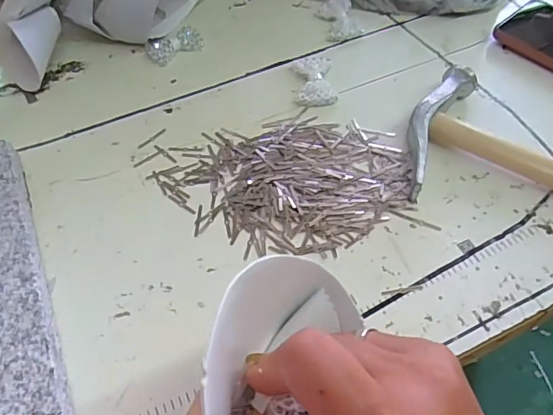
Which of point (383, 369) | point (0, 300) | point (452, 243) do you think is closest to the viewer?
point (383, 369)

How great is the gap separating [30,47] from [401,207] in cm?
34.7

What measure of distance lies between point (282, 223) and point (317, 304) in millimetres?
158

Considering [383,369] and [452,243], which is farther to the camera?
[452,243]

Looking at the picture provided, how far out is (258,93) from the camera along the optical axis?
1.496 feet

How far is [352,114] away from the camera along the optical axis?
0.43m

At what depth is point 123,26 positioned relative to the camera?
0.47 meters

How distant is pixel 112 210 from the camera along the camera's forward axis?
0.38 m

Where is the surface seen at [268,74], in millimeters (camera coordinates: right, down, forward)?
(-8, -128, 468)

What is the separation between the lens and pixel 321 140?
0.41m

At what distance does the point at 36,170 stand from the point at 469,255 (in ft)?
1.15

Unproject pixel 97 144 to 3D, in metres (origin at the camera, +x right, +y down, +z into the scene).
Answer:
(-0.156, -0.055, 0.423)

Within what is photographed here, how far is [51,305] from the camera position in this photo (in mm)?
334

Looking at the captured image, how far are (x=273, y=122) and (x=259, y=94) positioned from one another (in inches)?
1.51

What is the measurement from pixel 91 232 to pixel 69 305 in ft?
0.20

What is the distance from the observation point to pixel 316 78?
0.45 m

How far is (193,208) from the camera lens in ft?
1.25

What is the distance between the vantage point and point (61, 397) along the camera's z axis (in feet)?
0.92

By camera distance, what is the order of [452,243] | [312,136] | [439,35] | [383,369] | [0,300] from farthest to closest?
[439,35], [312,136], [452,243], [0,300], [383,369]

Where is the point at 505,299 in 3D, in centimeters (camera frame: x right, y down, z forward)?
(15.5, 6.2, 32.8)

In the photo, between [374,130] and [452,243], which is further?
[374,130]

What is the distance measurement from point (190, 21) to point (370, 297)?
1.162 ft

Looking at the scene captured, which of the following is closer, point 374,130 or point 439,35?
point 374,130
